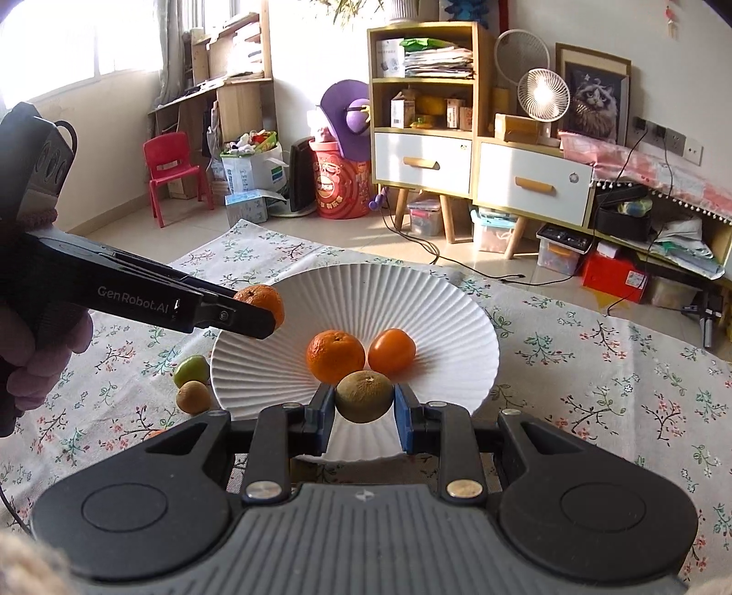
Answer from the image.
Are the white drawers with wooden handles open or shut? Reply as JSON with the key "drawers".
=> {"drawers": "shut"}
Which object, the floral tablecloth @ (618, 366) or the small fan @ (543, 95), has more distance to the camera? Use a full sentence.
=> Measured from the camera, the farther of the floral tablecloth @ (618, 366) and the small fan @ (543, 95) is the small fan.
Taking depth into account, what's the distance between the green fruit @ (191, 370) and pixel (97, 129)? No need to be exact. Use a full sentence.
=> The actual distance between the green fruit @ (191, 370) and pixel (97, 129) is close to 2410 millimeters.
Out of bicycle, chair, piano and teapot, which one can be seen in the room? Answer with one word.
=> Chair
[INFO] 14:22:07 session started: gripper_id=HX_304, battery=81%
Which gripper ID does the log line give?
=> HX_304
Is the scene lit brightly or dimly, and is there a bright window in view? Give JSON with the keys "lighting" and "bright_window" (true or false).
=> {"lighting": "bright", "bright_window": true}
